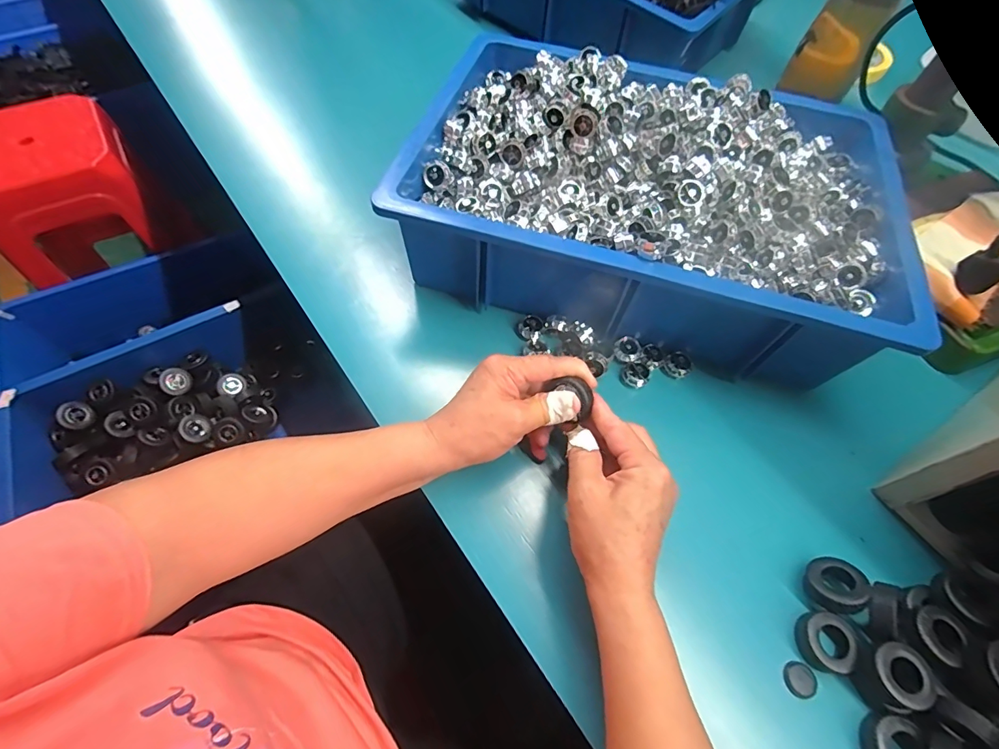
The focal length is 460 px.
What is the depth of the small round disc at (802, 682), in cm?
31.0
